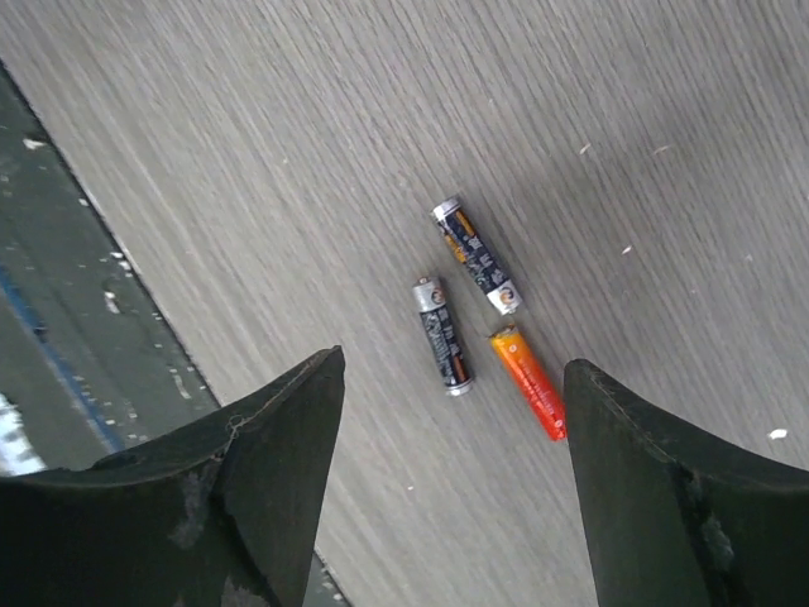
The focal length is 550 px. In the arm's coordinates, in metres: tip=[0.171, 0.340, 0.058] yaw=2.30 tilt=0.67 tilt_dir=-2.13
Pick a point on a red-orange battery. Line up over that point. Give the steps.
Red-orange battery: at (508, 344)
Going straight down, the gripper lands at: (481, 322)
Gap right in the picture ≈ 0.011 m
Gap up in the picture ≈ -0.004 m
Picture right, in the arm's axes = (cos(yaw), sin(yaw)) = (cos(2.30), sin(2.30)) = (-0.666, 0.746)
Picture up, in the arm's axes = (-sin(yaw), cos(yaw)) = (-0.746, -0.666)
Move = gap right × picture right + gap up × picture up = 0.011 × (-0.666, 0.746) + (-0.004) × (-0.746, -0.666) = (-0.004, 0.011) m
Goal = tip + move = (0.171, 0.340) + (-0.004, 0.011) = (0.167, 0.351) m
Length of the move = √((-0.004)² + 0.011²) = 0.012 m
Lined up before the move (within 0.02 m)? 0.012 < 0.02, so yes
